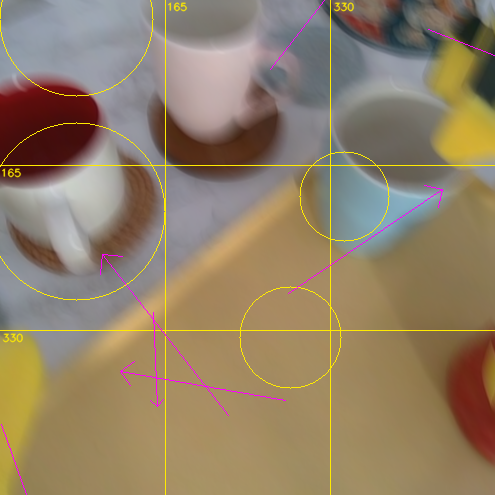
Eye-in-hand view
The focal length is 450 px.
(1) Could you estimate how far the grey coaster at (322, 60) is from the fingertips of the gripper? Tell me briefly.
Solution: Estimated at 15.1 inches.
